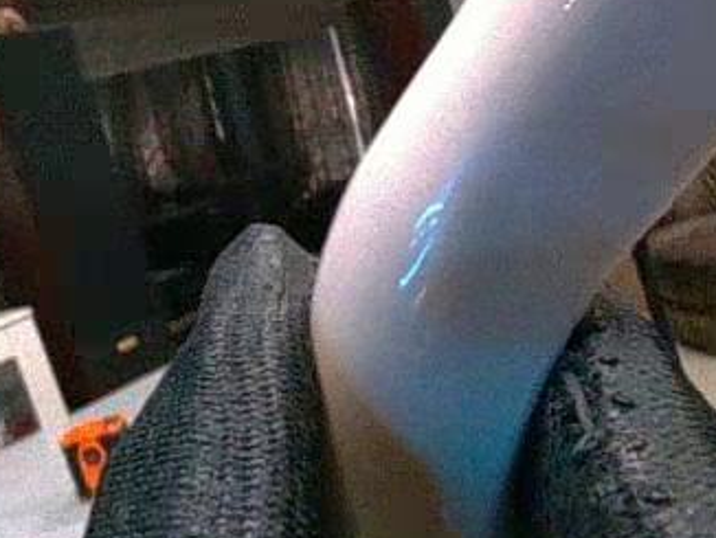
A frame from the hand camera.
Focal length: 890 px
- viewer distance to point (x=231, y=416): 64 millimeters.
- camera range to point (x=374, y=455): 73 millimeters.
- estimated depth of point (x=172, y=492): 60 millimeters.
